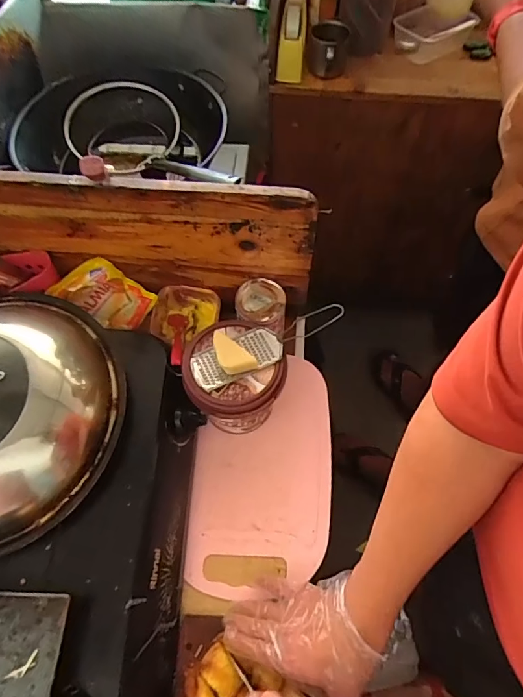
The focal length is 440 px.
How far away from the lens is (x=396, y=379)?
57.86 inches

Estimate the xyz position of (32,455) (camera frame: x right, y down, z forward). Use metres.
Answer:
(-0.280, 0.131, 0.536)

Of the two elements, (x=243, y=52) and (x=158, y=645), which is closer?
(x=158, y=645)

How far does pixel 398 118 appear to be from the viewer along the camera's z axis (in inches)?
39.10

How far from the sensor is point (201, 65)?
827mm

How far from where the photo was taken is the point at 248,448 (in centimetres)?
64.3

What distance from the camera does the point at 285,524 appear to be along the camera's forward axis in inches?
22.91

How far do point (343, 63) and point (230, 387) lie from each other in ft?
2.657

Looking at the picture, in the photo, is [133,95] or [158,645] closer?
[158,645]

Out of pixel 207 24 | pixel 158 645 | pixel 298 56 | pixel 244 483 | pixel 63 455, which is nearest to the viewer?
pixel 158 645

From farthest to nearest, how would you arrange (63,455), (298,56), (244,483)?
(298,56), (244,483), (63,455)

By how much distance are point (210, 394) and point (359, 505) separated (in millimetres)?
958

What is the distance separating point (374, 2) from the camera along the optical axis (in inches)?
38.91

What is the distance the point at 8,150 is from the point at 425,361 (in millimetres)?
1262

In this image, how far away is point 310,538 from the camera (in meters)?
0.570

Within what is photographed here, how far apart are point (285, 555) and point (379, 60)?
101.9 centimetres

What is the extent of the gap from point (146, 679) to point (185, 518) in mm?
172

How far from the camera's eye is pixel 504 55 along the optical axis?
2.262 feet

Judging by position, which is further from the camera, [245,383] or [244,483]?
[244,483]

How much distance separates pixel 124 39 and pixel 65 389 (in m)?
0.675

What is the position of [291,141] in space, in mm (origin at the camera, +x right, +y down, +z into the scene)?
(74, -516, 1091)

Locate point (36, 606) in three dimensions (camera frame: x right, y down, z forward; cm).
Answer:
(-20.8, 23.8, 40.5)

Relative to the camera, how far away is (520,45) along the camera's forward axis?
2.208ft
